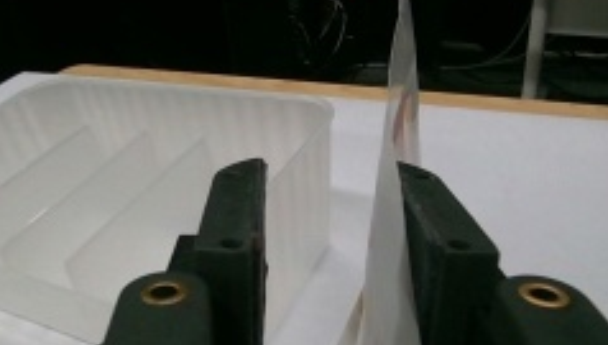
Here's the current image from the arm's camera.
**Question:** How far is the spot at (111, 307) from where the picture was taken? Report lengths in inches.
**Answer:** Roughly 9.6 inches from the viewpoint.

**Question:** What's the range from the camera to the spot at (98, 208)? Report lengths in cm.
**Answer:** The spot at (98, 208) sits about 32.8 centimetres away.

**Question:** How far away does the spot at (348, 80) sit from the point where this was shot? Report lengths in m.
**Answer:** The spot at (348, 80) sits about 2.113 metres away.

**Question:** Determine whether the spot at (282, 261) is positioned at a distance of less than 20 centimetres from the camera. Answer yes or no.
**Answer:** No.

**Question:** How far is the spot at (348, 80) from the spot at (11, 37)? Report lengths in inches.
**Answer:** Around 46.7 inches.

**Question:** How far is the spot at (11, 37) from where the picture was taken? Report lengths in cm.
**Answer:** Approximately 131.4 centimetres.

